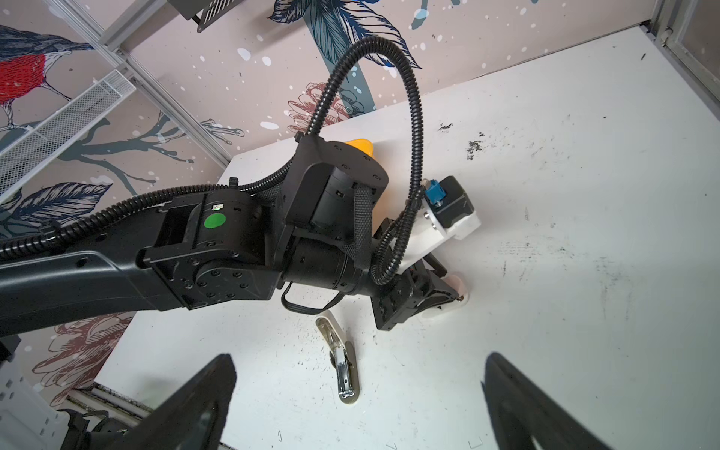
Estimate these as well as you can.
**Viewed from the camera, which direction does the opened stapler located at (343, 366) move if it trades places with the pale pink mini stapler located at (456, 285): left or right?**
right

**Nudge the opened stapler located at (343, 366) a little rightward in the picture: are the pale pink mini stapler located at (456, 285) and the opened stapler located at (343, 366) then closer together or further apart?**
closer together

